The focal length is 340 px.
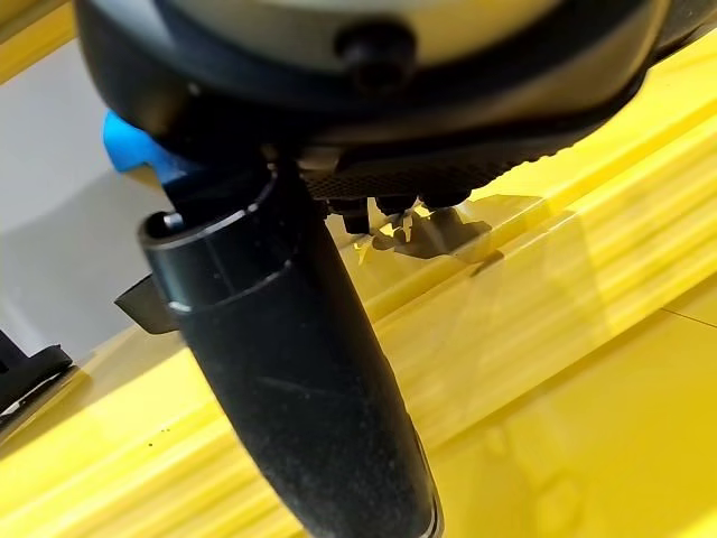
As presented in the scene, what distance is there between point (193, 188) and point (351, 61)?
0.033 meters

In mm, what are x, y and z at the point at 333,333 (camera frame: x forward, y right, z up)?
(61, -5, -10)

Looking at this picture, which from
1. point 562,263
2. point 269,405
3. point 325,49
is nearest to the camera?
point 325,49

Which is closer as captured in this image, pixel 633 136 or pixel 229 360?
pixel 229 360

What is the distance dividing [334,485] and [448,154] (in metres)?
0.069

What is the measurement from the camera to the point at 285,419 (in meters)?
0.064

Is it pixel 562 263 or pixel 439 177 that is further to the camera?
pixel 562 263

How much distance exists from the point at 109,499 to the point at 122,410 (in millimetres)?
62

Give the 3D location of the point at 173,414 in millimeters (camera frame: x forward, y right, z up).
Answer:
(127, -70, -51)

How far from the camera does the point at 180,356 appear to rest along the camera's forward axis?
0.215 m

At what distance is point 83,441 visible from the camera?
6.10 inches

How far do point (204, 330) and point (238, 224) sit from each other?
0.066 feet

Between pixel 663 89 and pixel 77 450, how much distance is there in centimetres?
29.0

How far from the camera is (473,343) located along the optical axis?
112 mm

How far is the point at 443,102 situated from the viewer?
4.7 cm

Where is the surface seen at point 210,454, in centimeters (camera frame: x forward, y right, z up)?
(11.5, -5.1, -6.0)

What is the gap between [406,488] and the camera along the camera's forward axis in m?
0.075

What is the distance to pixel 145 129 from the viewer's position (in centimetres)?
5.5

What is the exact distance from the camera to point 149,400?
0.520 ft

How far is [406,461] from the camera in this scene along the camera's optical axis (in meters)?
0.074

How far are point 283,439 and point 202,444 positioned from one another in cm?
6.7

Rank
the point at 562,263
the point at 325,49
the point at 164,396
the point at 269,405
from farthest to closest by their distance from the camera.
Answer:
the point at 164,396 → the point at 562,263 → the point at 269,405 → the point at 325,49

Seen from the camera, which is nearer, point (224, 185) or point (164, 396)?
point (224, 185)
